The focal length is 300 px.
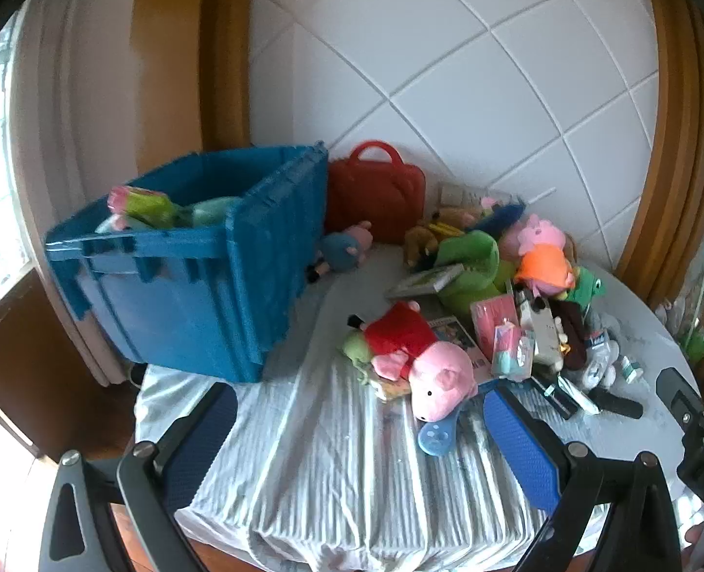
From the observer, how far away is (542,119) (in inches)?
28.10

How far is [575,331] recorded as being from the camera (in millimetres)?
476

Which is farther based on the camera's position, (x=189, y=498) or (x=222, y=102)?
(x=222, y=102)

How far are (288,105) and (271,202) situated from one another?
64.8 cm

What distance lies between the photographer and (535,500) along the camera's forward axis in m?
0.057

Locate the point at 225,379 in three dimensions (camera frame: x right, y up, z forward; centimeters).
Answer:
(-21.7, -15.7, 46.0)

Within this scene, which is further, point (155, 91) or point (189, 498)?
point (155, 91)

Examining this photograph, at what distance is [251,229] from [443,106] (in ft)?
2.515

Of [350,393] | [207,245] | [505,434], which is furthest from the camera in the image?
[350,393]

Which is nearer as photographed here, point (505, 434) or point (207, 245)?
point (505, 434)

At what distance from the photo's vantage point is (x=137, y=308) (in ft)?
1.208

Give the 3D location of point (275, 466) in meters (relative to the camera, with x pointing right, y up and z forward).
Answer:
(-0.106, -0.245, 0.345)

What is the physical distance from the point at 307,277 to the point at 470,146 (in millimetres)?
646

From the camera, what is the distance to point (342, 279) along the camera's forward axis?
720 millimetres

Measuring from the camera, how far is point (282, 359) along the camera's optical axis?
51.1cm

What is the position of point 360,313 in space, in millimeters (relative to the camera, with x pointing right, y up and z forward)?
(18, -57, 621)

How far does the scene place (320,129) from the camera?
2.763ft

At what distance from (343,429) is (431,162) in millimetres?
804

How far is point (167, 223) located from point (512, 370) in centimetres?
56.9

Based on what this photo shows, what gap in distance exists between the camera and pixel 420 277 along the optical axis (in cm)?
64.0

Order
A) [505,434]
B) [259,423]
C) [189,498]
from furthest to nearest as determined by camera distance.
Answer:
[259,423], [505,434], [189,498]

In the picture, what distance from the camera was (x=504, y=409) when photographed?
8.8cm

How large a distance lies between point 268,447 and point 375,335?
0.238 meters
